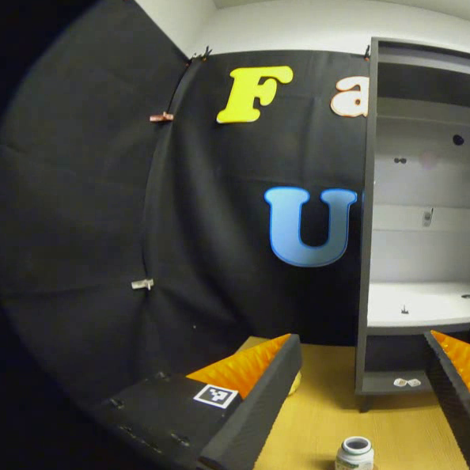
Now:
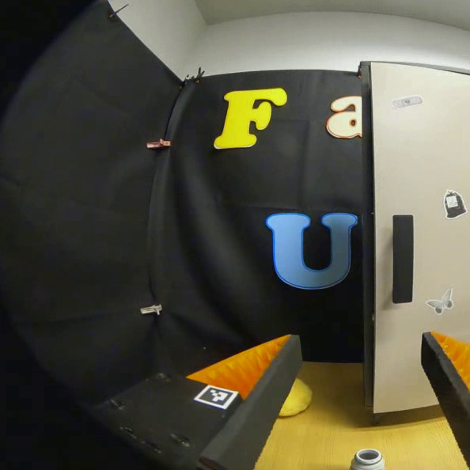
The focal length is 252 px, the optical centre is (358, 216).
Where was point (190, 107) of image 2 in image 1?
[195, 83]
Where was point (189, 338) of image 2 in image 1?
[179, 314]
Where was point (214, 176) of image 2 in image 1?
[214, 149]
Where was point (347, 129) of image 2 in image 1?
[352, 107]
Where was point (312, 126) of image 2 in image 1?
[316, 104]
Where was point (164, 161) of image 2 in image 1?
[166, 134]
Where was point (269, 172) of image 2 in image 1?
[270, 146]
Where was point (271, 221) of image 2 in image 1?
[269, 194]
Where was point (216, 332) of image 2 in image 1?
[206, 309]
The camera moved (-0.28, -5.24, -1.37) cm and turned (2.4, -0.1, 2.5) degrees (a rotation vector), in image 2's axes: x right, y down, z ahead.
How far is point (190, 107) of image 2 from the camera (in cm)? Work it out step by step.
In image 1: (195, 83)
Lens distortion: too large to triangulate
Depth by eye: about 82.0 cm
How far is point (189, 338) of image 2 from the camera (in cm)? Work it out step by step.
In image 1: (179, 314)
Lens distortion: too large to triangulate
Depth by eye: about 71.6 cm
